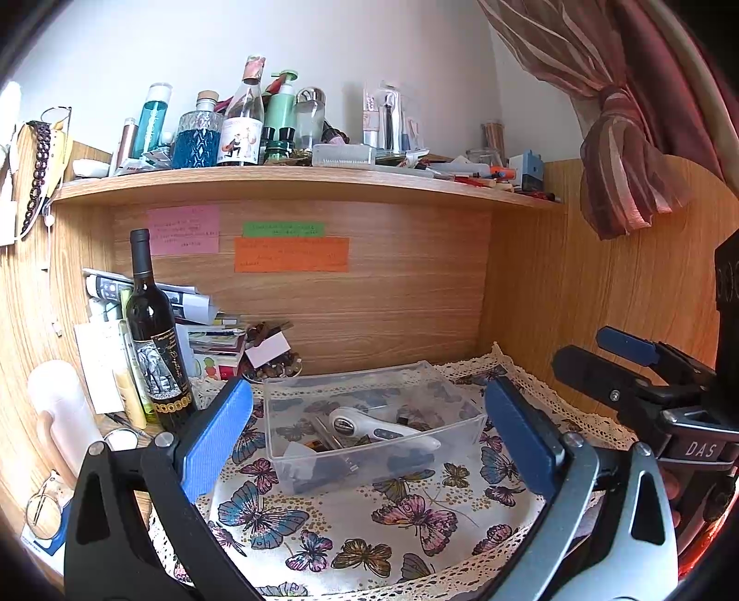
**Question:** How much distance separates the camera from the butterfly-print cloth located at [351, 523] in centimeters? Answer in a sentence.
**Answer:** The butterfly-print cloth located at [351, 523] appears at a camera distance of 22.4 cm.

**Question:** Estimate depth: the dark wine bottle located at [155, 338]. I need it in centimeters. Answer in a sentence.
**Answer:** The dark wine bottle located at [155, 338] has a depth from the camera of 27.2 cm.

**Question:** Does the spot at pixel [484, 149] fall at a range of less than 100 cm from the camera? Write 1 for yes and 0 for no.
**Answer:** 1

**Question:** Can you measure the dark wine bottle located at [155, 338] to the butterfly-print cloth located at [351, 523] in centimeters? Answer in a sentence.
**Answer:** Between the dark wine bottle located at [155, 338] and the butterfly-print cloth located at [351, 523], the distance is 30.8 cm.

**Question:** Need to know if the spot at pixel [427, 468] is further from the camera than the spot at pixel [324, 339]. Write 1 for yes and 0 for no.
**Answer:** 0

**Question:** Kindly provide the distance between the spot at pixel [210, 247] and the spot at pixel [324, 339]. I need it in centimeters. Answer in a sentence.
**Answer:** Between the spot at pixel [210, 247] and the spot at pixel [324, 339], the distance is 27.6 cm.

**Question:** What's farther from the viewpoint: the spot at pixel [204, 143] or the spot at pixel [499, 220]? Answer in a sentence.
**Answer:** Of the pair the spot at pixel [204, 143] and the spot at pixel [499, 220], the one farther out is the spot at pixel [499, 220].

